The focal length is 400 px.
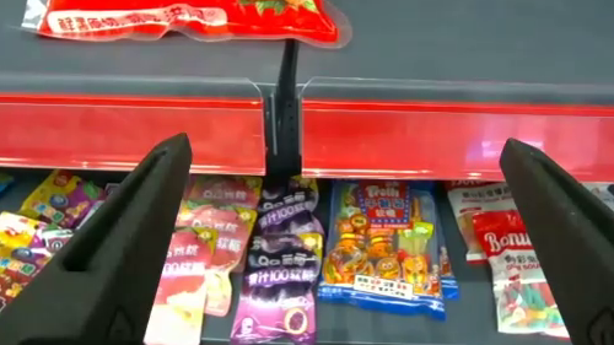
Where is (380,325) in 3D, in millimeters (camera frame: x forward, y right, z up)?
(553, 101, -211)

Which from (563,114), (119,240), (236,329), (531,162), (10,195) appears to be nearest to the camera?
(119,240)

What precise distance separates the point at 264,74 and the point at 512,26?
16.4 centimetres

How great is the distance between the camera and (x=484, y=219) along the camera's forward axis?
60.0 cm

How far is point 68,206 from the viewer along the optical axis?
0.683m

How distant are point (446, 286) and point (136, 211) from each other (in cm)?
56.0

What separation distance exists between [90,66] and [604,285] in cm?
25.5

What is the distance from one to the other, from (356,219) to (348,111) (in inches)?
16.79

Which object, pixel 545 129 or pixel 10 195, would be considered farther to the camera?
pixel 10 195

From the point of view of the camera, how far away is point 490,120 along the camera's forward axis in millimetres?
220

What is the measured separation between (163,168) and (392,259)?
527 mm

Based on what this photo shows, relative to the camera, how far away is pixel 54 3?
253 mm

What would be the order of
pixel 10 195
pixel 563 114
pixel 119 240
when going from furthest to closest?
pixel 10 195 > pixel 563 114 > pixel 119 240

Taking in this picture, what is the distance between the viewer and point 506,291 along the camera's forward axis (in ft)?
1.792

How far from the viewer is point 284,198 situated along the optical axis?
0.670 meters

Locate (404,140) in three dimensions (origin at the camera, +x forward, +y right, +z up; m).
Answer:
(0.227, 0.056, 0.018)

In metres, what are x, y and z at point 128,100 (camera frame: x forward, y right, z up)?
(0.223, -0.098, 0.040)

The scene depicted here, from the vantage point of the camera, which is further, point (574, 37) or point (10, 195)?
point (10, 195)

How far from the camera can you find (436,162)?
0.762 feet

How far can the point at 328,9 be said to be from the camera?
0.269 meters

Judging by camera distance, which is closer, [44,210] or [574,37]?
[574,37]

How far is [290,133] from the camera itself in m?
0.229

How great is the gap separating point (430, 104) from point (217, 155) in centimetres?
12.3
